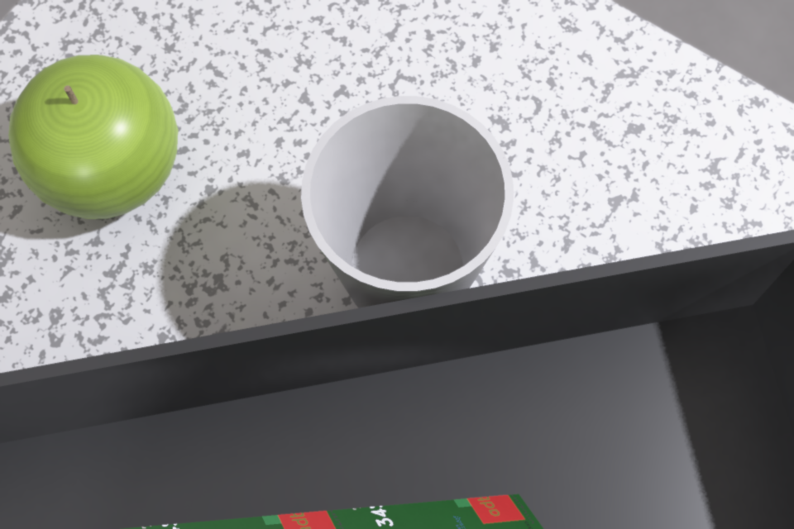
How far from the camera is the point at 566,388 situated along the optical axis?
45.4 centimetres

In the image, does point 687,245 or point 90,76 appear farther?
point 687,245

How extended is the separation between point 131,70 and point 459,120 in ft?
0.436

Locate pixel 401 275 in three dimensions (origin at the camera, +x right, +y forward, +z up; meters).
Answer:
(0.002, 0.470, -0.004)

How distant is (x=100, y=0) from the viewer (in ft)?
1.702

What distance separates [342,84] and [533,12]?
0.090 metres

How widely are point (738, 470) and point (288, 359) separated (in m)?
0.175

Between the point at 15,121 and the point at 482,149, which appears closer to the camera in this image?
the point at 482,149

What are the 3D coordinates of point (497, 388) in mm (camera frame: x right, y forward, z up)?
(39, 455, -48)

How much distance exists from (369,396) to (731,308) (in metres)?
0.147

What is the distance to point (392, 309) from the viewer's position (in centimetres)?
39.0

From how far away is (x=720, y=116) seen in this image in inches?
19.57

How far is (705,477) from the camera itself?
442 mm

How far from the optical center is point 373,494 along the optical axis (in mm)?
441

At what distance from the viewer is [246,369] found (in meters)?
0.417

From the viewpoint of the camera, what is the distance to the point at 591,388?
0.454m

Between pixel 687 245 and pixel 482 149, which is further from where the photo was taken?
pixel 687 245

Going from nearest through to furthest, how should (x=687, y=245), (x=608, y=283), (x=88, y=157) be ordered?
1. (x=608, y=283)
2. (x=88, y=157)
3. (x=687, y=245)

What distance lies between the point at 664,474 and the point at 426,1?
227 mm

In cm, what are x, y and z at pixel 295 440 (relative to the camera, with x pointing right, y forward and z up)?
(-3.9, 44.8, -6.7)

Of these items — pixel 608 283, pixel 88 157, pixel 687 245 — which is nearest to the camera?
pixel 608 283

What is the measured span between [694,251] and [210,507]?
20.0 centimetres

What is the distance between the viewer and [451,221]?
0.467 meters
